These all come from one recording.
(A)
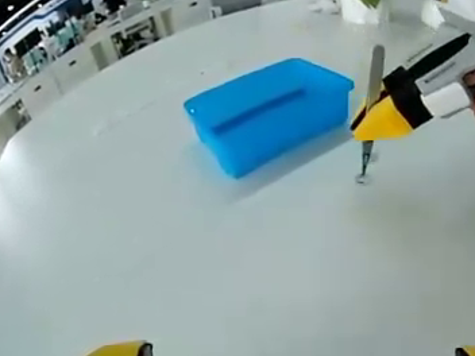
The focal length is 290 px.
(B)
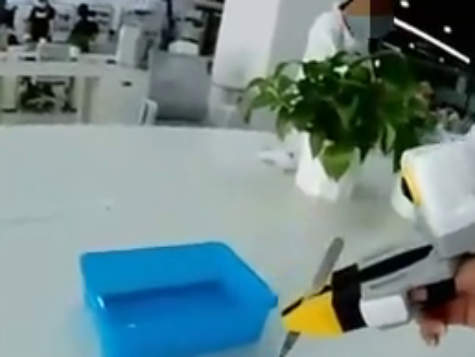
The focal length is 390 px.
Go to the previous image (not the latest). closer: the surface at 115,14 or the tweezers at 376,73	The tweezers at 376,73
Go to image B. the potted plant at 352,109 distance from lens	66.6 centimeters
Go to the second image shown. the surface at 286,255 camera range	55.7 centimeters
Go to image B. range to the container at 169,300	40.5 centimeters
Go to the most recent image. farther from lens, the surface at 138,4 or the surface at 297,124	The surface at 138,4
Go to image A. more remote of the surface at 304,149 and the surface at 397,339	The surface at 304,149
